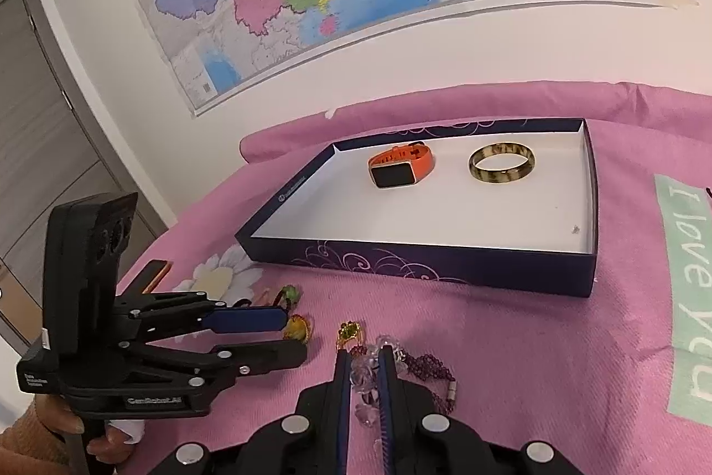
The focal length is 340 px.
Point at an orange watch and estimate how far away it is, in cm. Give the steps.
Location: (401, 166)
Edge pixels: (369, 171), (434, 159)
Span in pixels = √((434 − 369)² + (171 − 159)²) = 66 px
True span ≈ 6.3 cm
Depth = focal length × true span ÷ span in pixels = 340 × 6.3 ÷ 66 = 32.5 cm
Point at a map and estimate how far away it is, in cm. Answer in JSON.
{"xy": [253, 13], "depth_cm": 41.9}
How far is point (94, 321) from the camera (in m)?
0.13
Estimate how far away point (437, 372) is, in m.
0.17
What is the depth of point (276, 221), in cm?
34.2
